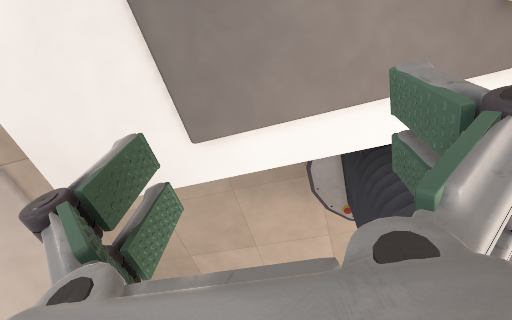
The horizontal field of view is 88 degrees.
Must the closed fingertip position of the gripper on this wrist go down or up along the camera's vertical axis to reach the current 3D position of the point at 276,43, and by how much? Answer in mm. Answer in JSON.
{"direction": "up", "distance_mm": 142}

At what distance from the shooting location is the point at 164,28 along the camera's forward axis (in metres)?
0.330

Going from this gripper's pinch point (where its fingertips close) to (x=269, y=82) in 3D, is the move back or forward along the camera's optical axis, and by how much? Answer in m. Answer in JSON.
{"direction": "forward", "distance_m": 0.228}

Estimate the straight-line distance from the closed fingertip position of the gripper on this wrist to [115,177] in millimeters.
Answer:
67

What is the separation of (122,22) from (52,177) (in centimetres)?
32.2

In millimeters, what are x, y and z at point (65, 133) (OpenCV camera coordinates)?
(-313, -44, 434)

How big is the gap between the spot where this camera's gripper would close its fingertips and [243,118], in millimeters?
265

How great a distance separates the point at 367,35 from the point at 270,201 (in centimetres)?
118.9

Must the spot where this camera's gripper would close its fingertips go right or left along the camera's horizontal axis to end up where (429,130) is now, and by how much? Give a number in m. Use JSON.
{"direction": "right", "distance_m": 0.050}

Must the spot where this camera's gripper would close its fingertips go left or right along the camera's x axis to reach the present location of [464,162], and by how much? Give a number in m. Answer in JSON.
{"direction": "right", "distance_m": 0.033}

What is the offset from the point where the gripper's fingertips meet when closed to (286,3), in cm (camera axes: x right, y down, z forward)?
(3.0, -17.9, 18.0)

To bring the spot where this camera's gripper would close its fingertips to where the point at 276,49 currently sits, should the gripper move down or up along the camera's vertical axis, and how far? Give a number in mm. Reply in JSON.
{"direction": "up", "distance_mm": 136}

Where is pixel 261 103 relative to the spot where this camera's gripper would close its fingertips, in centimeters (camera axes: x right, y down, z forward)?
(0.2, -7.5, 24.4)

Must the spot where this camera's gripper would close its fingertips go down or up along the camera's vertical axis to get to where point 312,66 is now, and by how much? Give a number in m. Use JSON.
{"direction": "up", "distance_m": 0.117}

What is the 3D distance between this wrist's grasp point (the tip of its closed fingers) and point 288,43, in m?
0.249

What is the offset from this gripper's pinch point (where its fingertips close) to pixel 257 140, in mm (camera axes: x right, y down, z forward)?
(-4, -26, 290)

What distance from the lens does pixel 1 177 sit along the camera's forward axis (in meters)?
1.436

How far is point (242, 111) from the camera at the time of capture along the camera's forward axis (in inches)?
15.00

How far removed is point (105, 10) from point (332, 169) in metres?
0.865

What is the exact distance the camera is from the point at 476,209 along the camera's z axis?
0.045 metres
